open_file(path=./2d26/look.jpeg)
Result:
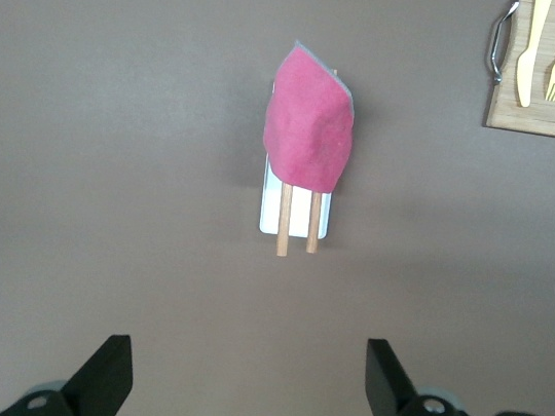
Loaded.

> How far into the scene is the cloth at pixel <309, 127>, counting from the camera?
About 18.4 inches from the camera.
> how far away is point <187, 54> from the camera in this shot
The depth is 23.7 inches.
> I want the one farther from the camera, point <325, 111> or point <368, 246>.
Point <368, 246> is farther.
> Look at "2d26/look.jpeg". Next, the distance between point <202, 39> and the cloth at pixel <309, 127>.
Best guess: 10.1 inches.
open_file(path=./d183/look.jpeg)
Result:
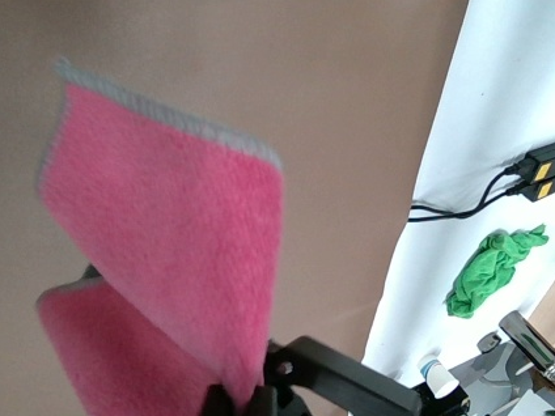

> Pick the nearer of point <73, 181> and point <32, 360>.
That's point <73, 181>.
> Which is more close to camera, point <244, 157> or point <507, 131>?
Looks like point <244, 157>.
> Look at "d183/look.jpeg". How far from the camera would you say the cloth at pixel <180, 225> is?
The cloth at pixel <180, 225> sits about 6.4 inches away.
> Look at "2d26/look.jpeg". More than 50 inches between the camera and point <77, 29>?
nope
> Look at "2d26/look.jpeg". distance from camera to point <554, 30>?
The camera is 22.0 inches from point <554, 30>.
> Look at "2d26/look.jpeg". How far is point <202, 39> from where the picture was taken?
23.6 inches, roughly.
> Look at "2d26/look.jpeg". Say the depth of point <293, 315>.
The camera is 25.7 inches from point <293, 315>.
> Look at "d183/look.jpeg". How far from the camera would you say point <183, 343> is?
6.5 inches.
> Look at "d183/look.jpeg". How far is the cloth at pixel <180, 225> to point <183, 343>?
My estimate is 1.5 inches.
